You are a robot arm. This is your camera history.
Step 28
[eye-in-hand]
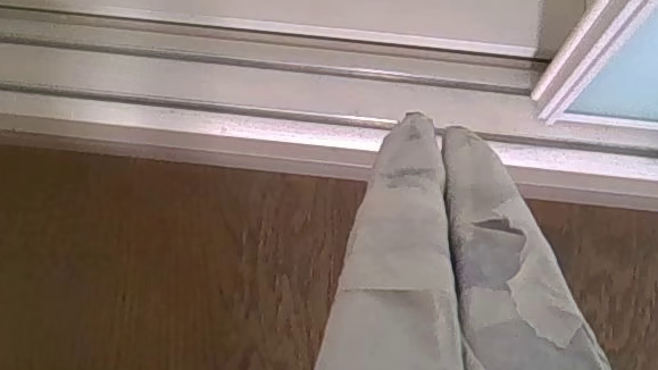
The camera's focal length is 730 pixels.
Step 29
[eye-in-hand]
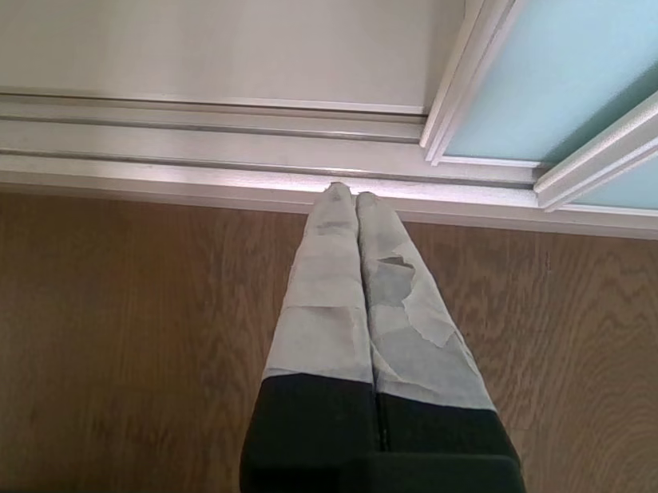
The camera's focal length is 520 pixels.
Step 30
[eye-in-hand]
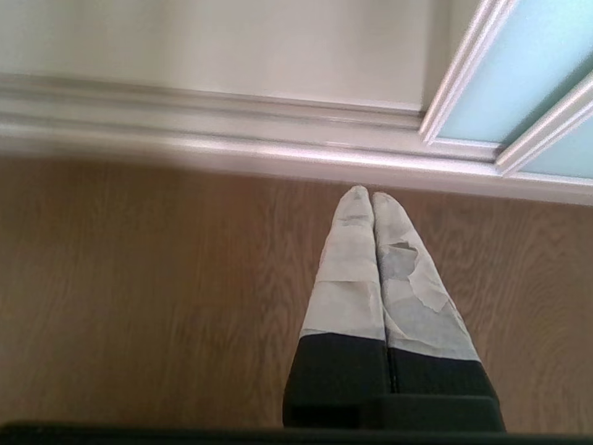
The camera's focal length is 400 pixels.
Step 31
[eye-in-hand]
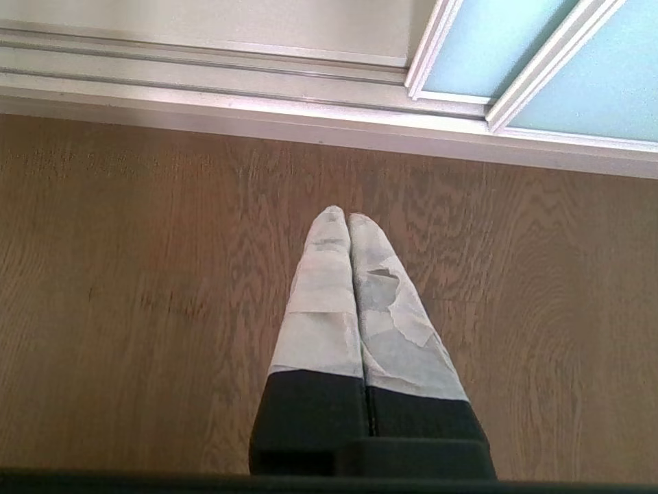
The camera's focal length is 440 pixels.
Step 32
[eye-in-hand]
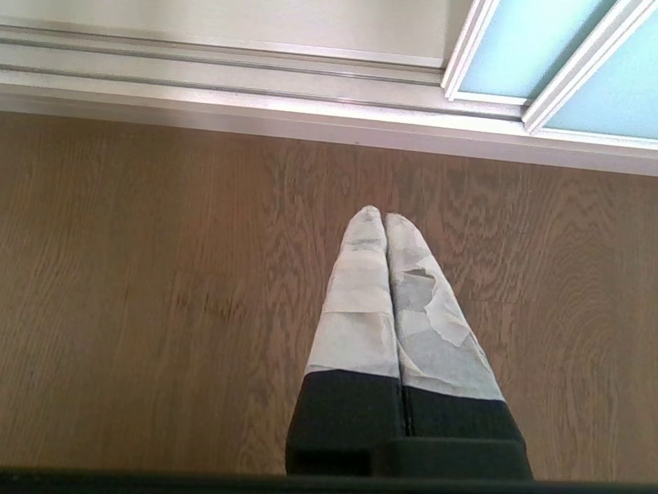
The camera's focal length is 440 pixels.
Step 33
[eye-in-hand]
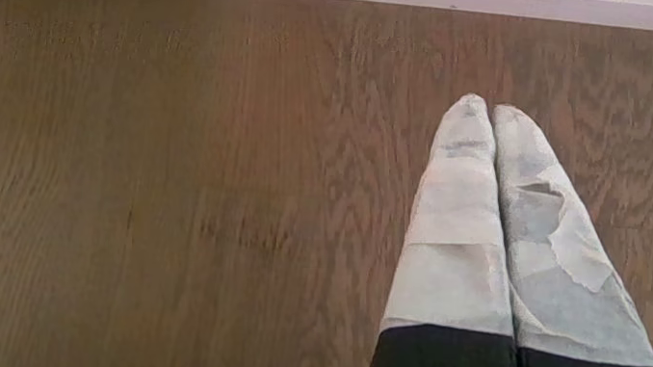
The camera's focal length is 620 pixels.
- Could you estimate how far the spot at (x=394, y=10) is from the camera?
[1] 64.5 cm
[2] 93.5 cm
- [1]
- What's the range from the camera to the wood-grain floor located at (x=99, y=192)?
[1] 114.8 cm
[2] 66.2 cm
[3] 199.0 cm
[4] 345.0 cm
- [2]
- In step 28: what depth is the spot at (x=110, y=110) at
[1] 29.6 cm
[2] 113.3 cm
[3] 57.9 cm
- [3]
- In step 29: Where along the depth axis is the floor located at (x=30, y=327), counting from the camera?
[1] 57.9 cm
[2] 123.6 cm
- [1]
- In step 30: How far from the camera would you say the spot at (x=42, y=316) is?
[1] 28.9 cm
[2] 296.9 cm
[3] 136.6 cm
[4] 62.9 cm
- [4]
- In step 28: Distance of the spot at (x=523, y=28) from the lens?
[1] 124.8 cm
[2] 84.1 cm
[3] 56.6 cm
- [3]
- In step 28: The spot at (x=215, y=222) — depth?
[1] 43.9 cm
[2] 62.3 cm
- [2]
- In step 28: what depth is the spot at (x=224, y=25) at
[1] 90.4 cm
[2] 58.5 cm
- [2]
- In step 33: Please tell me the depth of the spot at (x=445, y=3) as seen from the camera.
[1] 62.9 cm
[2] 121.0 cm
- [1]
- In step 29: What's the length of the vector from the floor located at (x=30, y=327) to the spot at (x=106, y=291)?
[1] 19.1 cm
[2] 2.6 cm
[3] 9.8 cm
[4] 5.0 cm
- [3]
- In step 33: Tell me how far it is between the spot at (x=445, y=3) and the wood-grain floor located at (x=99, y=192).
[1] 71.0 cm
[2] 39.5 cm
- [2]
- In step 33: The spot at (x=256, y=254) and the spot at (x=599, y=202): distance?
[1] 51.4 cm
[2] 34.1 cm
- [2]
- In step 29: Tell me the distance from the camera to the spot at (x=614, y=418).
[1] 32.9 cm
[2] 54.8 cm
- [2]
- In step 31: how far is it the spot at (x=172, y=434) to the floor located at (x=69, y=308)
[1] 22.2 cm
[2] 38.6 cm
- [1]
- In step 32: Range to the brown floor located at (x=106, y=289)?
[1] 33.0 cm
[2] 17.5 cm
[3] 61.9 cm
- [3]
